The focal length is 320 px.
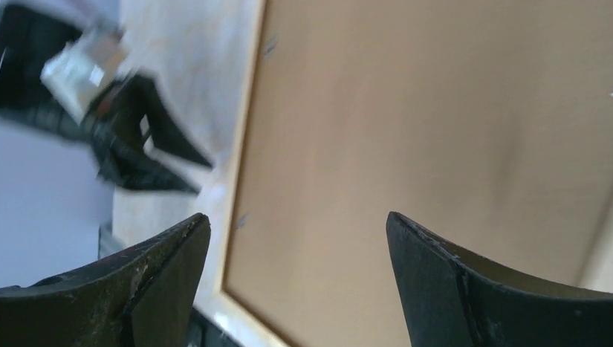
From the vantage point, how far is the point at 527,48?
8.03 inches

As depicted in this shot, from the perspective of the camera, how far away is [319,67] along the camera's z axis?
11.85 inches

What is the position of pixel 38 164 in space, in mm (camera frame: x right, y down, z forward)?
(-499, -17, 589)

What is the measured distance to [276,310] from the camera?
13.88 inches

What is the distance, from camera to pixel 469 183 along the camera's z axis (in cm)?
22.9

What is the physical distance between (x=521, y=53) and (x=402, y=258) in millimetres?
171

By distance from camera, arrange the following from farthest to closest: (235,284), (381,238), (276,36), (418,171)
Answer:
1. (235,284)
2. (276,36)
3. (381,238)
4. (418,171)

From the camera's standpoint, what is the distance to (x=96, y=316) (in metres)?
0.067

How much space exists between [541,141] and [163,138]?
0.348 m

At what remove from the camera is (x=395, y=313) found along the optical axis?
0.264 m

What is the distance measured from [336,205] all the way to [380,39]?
0.488ft

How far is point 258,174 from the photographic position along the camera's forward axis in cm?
36.2

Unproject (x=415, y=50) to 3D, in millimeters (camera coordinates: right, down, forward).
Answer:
(84, -95, 246)

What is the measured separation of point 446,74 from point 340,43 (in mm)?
98

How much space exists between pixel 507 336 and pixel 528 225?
181 mm

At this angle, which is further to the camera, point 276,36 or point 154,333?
point 276,36

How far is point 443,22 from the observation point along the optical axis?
23.3 centimetres

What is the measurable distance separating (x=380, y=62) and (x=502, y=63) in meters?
0.088

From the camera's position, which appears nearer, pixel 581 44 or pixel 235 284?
pixel 581 44

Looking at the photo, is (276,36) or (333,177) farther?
(276,36)

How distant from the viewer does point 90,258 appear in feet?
2.289

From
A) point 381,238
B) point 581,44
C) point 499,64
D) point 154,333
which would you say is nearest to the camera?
point 154,333

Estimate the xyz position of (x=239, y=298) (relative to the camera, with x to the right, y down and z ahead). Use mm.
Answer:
(-81, 152, 388)
